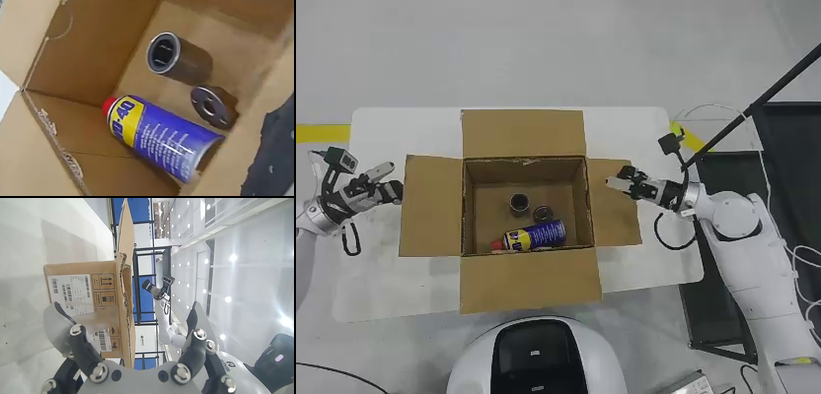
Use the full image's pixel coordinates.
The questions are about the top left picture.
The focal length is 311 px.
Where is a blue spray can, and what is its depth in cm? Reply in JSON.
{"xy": [160, 139], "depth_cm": 34.6}
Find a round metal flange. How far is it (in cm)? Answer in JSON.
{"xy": [211, 104], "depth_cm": 34.8}
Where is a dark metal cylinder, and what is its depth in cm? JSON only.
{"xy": [180, 59], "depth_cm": 35.4}
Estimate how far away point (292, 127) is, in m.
0.09
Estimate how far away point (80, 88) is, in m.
0.49
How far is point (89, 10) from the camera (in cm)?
44.1
